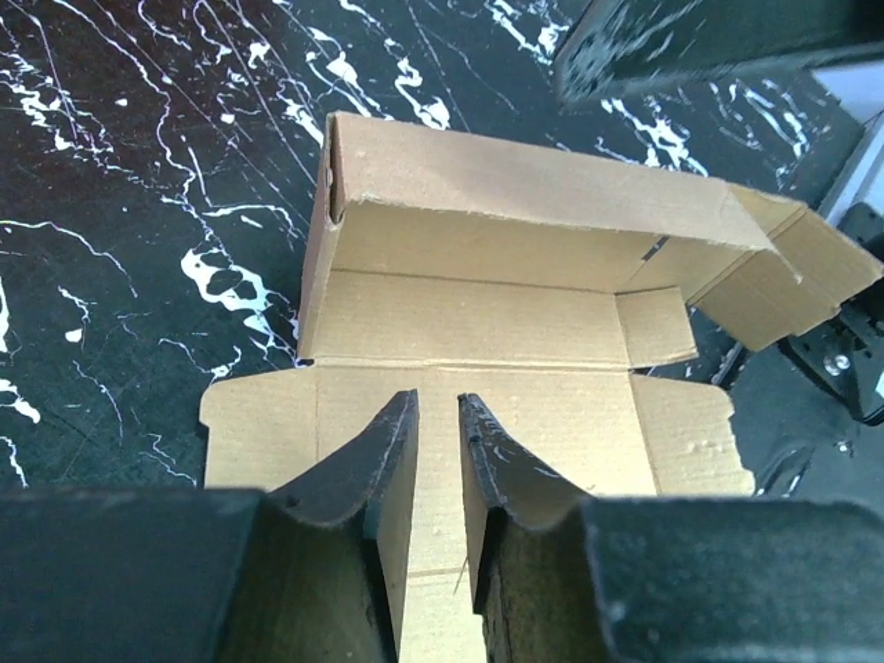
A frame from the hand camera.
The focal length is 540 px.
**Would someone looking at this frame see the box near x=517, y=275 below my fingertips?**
no

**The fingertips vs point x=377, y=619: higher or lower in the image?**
higher

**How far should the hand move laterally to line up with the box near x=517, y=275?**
right 4.0 centimeters

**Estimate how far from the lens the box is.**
29.0 centimeters

